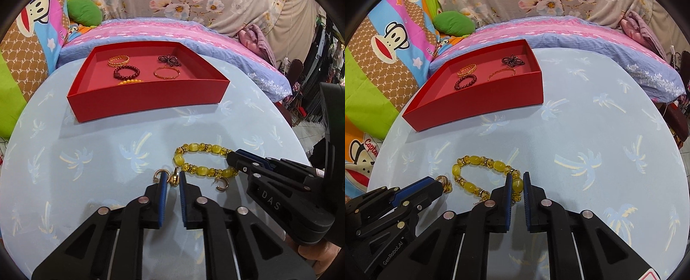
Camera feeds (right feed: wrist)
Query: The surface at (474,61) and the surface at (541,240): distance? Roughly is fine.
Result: approx. 0.41 m
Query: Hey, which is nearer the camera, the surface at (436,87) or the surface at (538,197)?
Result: the surface at (538,197)
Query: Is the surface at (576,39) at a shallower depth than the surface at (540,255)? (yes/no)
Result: no
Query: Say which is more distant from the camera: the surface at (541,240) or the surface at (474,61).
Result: the surface at (474,61)
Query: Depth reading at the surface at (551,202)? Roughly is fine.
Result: approx. 0.08 m
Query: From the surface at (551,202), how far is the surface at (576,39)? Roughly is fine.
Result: approx. 0.48 m
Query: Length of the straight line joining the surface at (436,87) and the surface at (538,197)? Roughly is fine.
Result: approx. 0.33 m
